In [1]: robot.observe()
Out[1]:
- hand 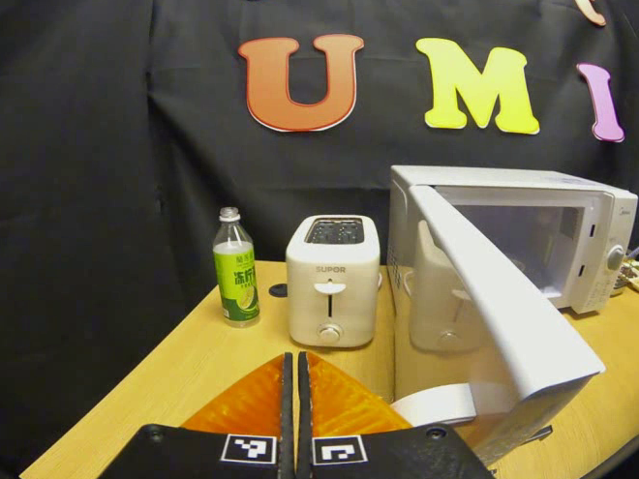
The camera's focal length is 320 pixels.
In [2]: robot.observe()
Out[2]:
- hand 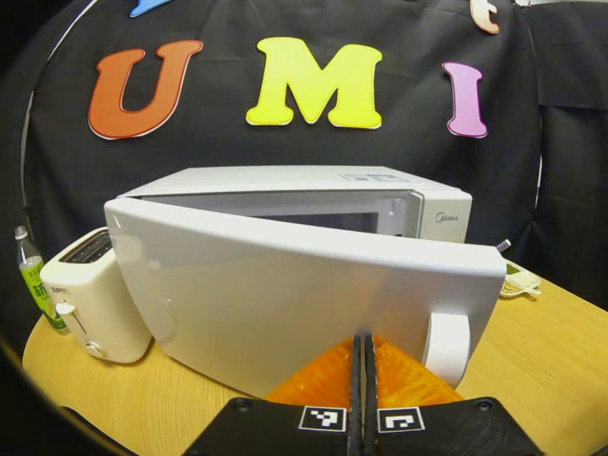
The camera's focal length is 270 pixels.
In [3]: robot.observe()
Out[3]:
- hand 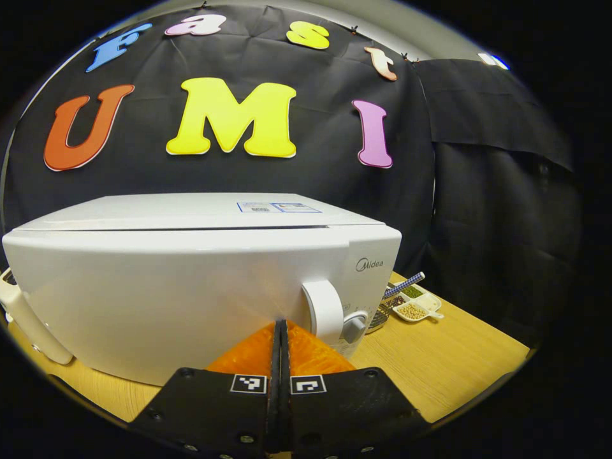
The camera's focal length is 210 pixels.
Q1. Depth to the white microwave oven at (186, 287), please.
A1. 3.9 inches.

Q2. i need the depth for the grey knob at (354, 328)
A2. I'd say 6.7 inches.

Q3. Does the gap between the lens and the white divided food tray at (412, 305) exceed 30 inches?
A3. no

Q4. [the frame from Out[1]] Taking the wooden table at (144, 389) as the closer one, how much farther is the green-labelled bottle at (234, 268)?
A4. 4.7 inches more distance.

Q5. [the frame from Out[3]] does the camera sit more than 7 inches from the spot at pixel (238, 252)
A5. no

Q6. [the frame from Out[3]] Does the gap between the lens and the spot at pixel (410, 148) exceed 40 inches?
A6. no

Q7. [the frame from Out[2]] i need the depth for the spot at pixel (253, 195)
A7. The depth is 9.7 inches.

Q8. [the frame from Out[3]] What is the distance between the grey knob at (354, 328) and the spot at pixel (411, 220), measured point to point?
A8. Straight line: 27.5 inches.

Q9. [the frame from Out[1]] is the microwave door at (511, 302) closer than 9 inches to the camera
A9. yes

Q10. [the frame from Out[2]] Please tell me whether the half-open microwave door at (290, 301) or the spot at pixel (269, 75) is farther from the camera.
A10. Looks like the spot at pixel (269, 75).

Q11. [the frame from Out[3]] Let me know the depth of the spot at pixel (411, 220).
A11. Roughly 29.1 inches.

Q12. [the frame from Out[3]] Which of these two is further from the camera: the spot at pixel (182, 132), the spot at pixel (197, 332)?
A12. The spot at pixel (182, 132) is farther.

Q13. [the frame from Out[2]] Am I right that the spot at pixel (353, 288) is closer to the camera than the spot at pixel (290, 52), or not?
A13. yes

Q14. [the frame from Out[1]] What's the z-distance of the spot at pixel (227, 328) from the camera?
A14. Maybe 16.7 inches.

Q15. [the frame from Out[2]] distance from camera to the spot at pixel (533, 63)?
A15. 21.2 inches, roughly.

